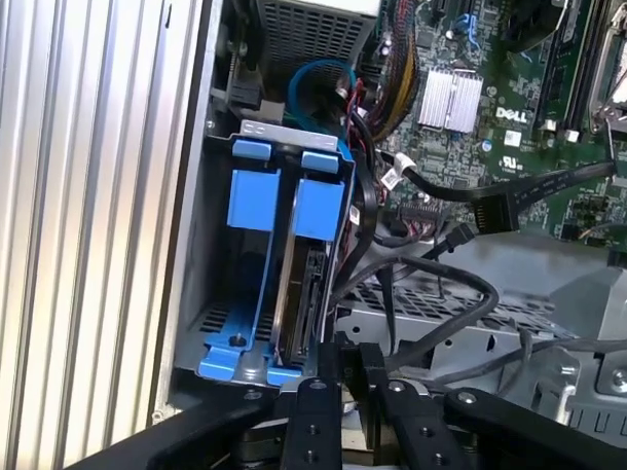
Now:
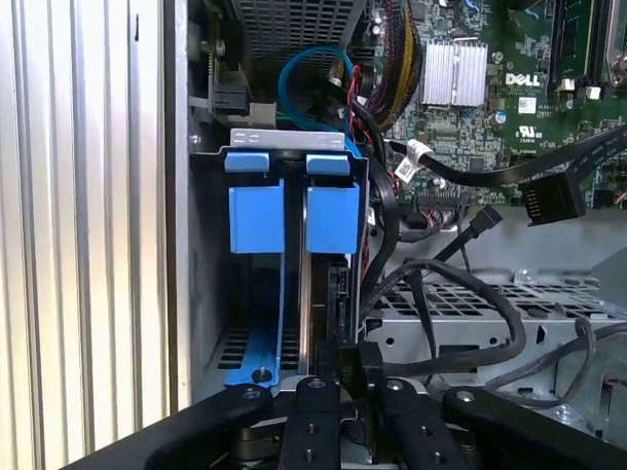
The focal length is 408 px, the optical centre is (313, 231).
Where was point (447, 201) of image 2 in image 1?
[429, 214]
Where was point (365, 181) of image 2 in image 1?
[350, 181]
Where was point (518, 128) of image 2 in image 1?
[502, 157]
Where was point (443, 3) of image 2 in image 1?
[449, 36]
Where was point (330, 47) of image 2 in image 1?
[339, 62]
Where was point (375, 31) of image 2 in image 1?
[384, 52]
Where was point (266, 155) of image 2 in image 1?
[269, 146]
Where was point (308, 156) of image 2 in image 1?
[305, 153]
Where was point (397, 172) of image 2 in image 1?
[383, 179]
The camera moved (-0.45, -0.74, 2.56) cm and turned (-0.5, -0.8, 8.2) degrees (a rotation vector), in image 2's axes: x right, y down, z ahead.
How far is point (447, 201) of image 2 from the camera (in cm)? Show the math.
Same point in image 1: (429, 214)
Lens distortion: small
With the camera's turn undone = (429, 214) rotated by (0.5, 0.8, -8.2) degrees = (431, 194)
Disparity in x = 431 - 447 = -16 px
Pixels from centre = 431 - 313 = 118 px
Depth = (focal length * move right - pixels from centre * move ahead) / disparity = (408 * (-0.45) - 118 * 2.56) / (-16) = (-183.6 - 302.08) / (-16) = -485.68 / (-16) = 30.4 cm
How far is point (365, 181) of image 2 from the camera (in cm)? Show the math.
Same point in image 1: (350, 181)
Lens distortion: small
With the camera's turn undone = (350, 181) rotated by (0.5, 0.8, -8.2) degrees = (348, 172)
Disparity in x = 348 - 365 = -17 px
Pixels from centre = 348 - 313 = 35 px
Depth = (focal length * move right - pixels from centre * move ahead) / disparity = (408 * (-0.45) - 35 * 2.56) / (-17) = (-183.6 - 89.6) / (-17) = -273.2 / (-17) = 16.1 cm
